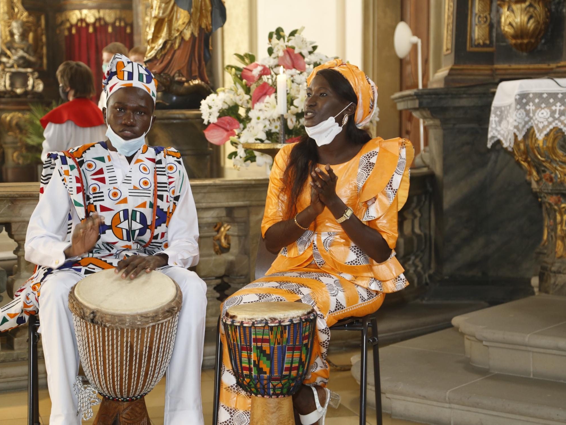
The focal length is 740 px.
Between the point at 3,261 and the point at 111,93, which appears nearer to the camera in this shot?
the point at 111,93

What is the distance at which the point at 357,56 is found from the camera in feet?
28.6

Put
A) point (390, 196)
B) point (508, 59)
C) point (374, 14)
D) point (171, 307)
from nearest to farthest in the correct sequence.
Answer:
point (171, 307) → point (390, 196) → point (508, 59) → point (374, 14)

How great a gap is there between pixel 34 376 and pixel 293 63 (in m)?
2.43

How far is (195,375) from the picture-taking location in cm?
287

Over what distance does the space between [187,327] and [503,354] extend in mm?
1917

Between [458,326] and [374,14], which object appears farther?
[374,14]

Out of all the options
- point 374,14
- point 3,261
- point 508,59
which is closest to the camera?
point 508,59

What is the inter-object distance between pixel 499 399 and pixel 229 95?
92.5 inches

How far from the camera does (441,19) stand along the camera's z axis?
6.23 m

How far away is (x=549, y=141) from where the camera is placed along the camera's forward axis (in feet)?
14.9

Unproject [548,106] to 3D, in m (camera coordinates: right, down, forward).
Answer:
(1.55, -0.62, 4.31)

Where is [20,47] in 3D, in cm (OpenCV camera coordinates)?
(-497, -312, 1403)

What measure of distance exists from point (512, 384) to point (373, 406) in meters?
0.71

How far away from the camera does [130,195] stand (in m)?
3.07

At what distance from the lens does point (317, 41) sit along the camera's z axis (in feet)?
29.0

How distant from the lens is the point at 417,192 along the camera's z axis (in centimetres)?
561

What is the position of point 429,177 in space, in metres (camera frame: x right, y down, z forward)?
(1.14, -0.27, 5.77)

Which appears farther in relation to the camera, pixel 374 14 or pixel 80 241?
pixel 374 14

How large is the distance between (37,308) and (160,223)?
1.97 ft

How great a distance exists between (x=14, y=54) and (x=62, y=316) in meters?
12.4

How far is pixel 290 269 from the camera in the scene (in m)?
3.24

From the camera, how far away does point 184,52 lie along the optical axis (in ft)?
22.8
